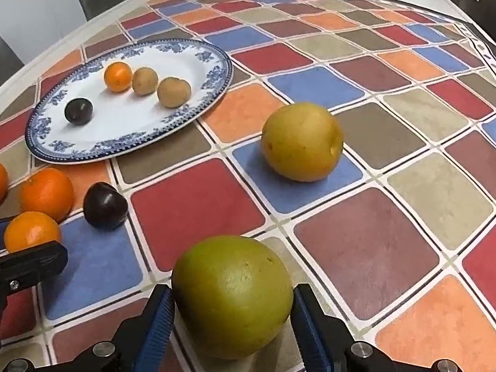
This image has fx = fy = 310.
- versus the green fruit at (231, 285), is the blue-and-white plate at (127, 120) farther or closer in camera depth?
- farther
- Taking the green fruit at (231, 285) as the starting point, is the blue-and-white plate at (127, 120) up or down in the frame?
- up
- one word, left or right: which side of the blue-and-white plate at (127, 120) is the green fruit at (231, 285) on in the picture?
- right
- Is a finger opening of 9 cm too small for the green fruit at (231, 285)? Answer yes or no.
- no
